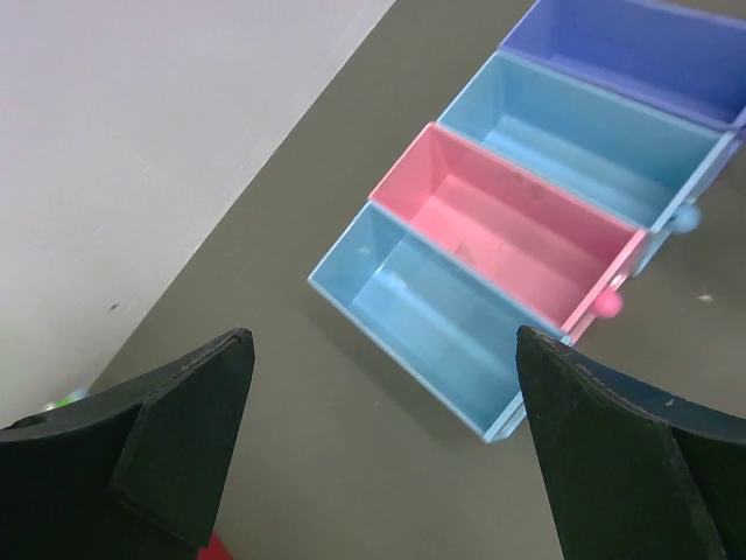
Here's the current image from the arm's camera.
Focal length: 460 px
1. Can you confirm the light blue bin at x=447, y=326 lies to the right of the end effector?
A) No
B) Yes
B
2. Can you confirm the purple bin at x=664, y=55 lies to the right of the end effector?
A) No
B) Yes
B
3. Can you confirm the pink bin at x=553, y=253 lies to the right of the end effector?
A) Yes
B) No
A
